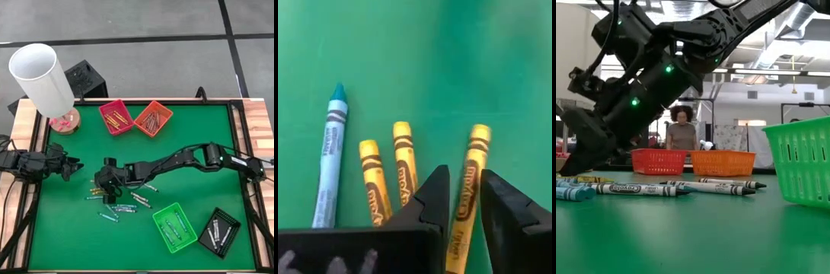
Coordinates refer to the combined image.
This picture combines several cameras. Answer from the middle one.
Seen from my wrist camera, is the yellow crayon seen at (x=467, y=193) above or below my line, and how far?
0.8cm down
In which direction and by how much should the end effector translate sideways to align with the yellow crayon seen at (x=467, y=193)?
0.2cm right
Guess how far the yellow crayon seen at (x=467, y=193) is from the lens.
11.3cm
